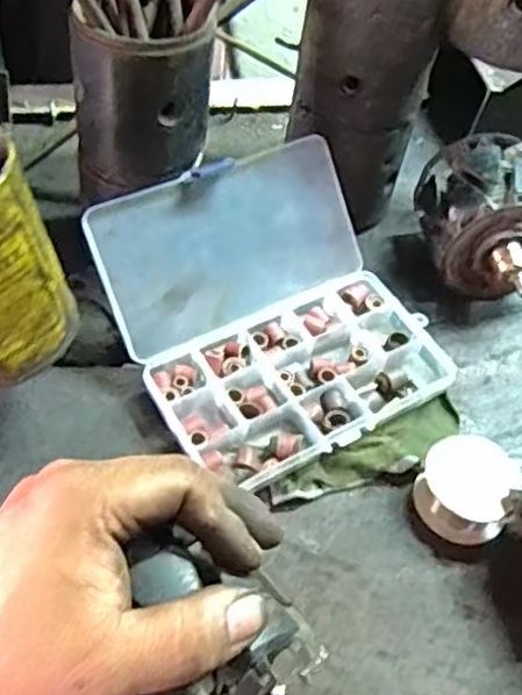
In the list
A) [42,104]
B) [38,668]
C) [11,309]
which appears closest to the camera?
[38,668]

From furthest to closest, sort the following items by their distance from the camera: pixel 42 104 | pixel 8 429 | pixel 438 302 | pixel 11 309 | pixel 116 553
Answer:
pixel 42 104, pixel 438 302, pixel 8 429, pixel 11 309, pixel 116 553

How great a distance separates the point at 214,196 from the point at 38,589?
285 millimetres

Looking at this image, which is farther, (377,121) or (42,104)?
(42,104)

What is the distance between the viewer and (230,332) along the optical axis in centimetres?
46.5

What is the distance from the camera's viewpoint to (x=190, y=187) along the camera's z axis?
456 mm

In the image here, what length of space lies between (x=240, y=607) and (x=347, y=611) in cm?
14.3

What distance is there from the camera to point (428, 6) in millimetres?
431

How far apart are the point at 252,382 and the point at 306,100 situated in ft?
0.653

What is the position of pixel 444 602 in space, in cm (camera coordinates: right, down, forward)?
(9.7, 13.5, 40.0)

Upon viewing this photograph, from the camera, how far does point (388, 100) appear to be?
1.580 feet

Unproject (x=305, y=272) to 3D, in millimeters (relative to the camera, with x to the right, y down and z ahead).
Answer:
(30, -51, 499)

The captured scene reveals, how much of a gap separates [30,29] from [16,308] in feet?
1.163

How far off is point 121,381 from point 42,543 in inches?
8.13

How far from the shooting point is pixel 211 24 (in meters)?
0.393

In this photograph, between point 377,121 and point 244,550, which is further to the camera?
point 377,121

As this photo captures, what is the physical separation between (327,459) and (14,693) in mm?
229

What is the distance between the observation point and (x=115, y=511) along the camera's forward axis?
0.881 feet

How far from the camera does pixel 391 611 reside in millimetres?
394

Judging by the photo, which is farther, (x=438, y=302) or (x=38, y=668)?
(x=438, y=302)

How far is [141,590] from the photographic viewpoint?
0.912 feet

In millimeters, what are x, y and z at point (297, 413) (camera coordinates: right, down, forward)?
(21, 38, 433)

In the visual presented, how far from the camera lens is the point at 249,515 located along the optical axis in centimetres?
31.7
